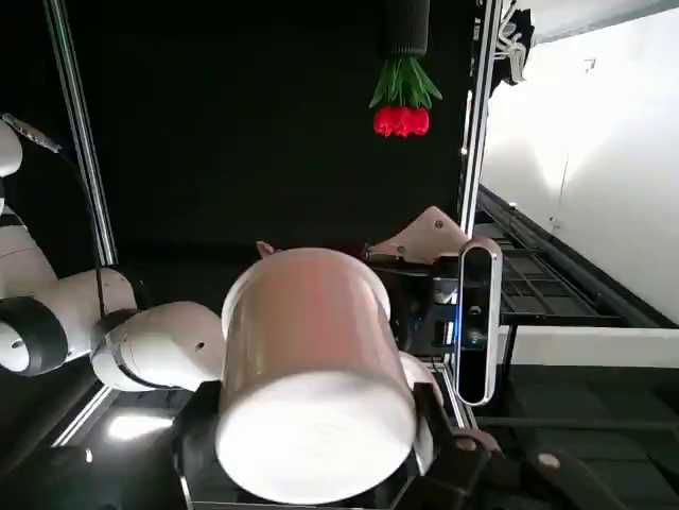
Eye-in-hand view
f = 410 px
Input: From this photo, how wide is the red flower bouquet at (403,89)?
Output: 10.9 cm.
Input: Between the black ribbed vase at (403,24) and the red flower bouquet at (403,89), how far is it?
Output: 10.7 cm.
